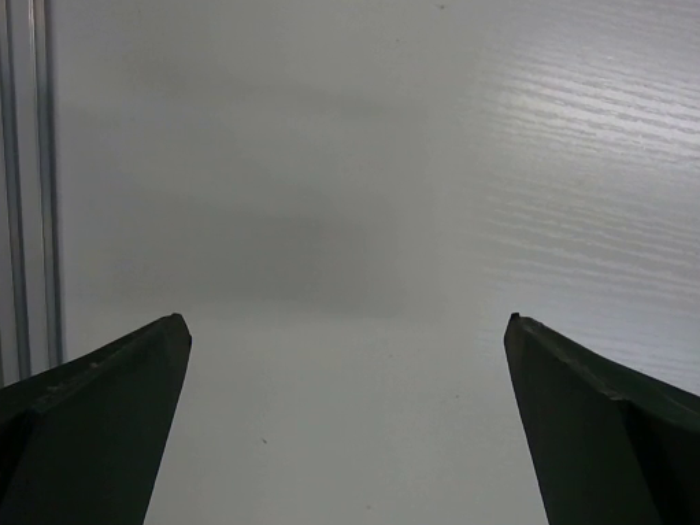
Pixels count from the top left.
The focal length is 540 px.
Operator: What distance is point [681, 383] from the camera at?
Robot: About 25.6 cm.
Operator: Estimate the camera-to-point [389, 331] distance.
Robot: Estimated at 26.1 cm.
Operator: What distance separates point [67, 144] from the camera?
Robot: About 24.5 cm from the camera.
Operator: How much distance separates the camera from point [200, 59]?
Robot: 22.7 cm or so.
